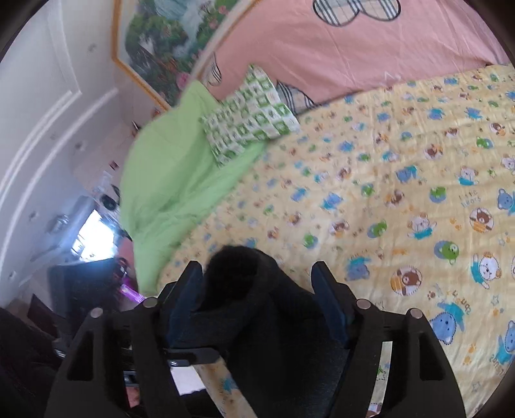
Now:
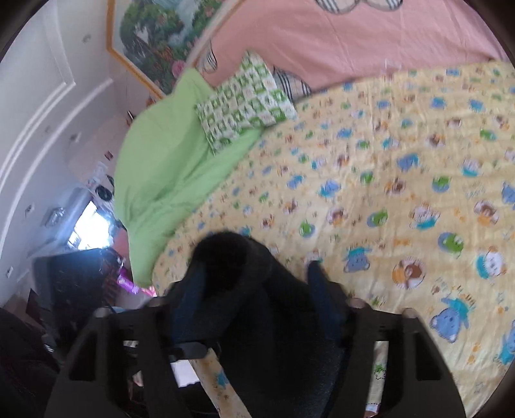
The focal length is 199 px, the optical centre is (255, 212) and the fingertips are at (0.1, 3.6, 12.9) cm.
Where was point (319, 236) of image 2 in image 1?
[322, 247]
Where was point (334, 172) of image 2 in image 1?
[336, 185]
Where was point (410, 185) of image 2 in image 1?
[409, 196]
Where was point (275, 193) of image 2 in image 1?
[280, 205]
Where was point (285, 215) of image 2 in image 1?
[289, 227]
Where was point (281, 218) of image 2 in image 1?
[286, 230]
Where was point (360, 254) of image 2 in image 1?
[360, 264]
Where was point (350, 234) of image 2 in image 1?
[351, 245]
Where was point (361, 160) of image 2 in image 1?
[362, 173]
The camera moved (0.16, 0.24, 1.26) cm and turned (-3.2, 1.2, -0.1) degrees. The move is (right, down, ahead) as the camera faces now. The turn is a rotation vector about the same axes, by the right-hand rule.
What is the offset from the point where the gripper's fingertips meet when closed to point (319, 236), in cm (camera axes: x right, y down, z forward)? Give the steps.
Same point in image 1: (322, 247)
Lens distortion: small
Corrected for the turn = (322, 247) rotated by (3.2, -1.2, 0.1) degrees = (317, 236)
Parallax in x = 317 - 319 = -2 px, too small to triangulate
Depth by eye: about 25.1 cm
Right of the camera: about 8.4 cm
Down from the camera: about 3.2 cm
Offset = (right, down, depth) - fingertips = (8.4, 3.2, 25.1) - (0.1, 3.6, 12.9) = (8.3, -0.4, 12.2) cm
Is that point where the fingertips would close? no
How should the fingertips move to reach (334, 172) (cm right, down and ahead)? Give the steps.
Same point in image 1: (336, 185)
Lens distortion: small
Corrected for the turn = (336, 185) rotated by (3.2, -1.2, 0.1) degrees = (332, 174)
Parallax in x = 332 - 334 = -2 px, too small to triangulate
Depth by eye: about 30.4 cm
Right of the camera: about 13.0 cm
Down from the camera: about -6.5 cm
Offset = (right, down, depth) - fingertips = (13.0, -6.5, 30.4) - (0.1, 3.6, 12.9) = (12.9, -10.1, 17.5) cm
Is that point where the fingertips would close? no
